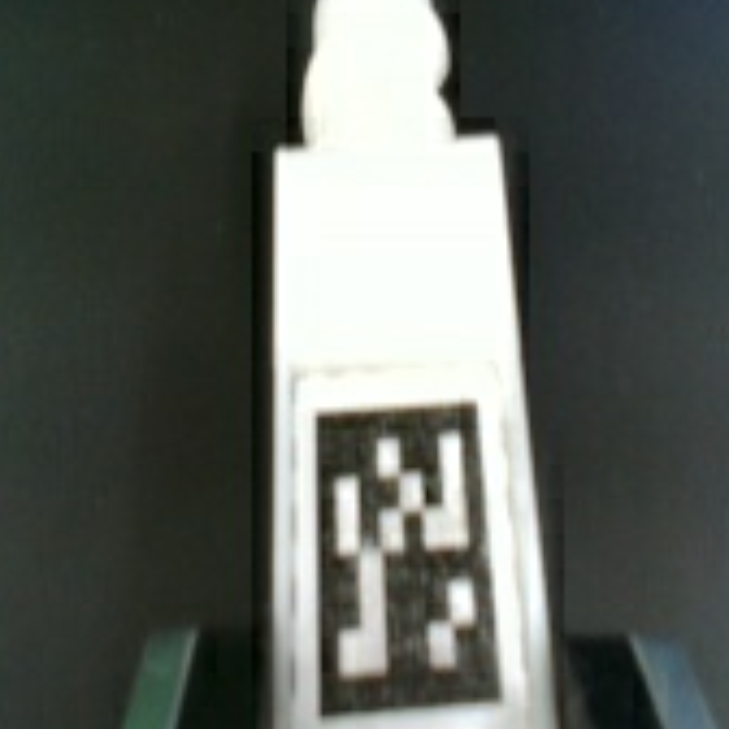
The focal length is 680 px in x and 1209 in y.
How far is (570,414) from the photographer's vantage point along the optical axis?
119 millimetres

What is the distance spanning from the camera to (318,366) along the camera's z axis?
3.47 inches

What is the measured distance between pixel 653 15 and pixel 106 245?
0.113 m

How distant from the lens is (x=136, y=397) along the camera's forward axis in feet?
0.374

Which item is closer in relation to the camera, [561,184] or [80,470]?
[80,470]

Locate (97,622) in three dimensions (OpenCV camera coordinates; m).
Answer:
(-0.040, 0.022, 0.105)

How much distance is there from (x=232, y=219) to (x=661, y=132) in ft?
0.278

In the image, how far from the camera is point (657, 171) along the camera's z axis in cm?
13.3

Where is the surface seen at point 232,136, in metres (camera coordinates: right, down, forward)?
(-0.025, -0.024, 0.129)

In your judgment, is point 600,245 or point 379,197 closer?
point 379,197

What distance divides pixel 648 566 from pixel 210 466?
0.072 metres

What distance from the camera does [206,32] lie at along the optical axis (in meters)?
0.134

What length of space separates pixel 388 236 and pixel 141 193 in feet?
0.179

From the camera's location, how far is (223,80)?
132 mm

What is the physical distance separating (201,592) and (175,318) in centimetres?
2.8

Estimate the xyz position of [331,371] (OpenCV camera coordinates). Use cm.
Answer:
(-0.4, 0.0, 8.8)

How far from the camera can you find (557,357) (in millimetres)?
121

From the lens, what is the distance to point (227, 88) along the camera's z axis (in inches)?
5.16

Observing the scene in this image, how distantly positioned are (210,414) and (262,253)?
0.76 inches

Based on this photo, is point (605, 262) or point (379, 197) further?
point (605, 262)

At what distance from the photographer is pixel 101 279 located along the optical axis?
119mm
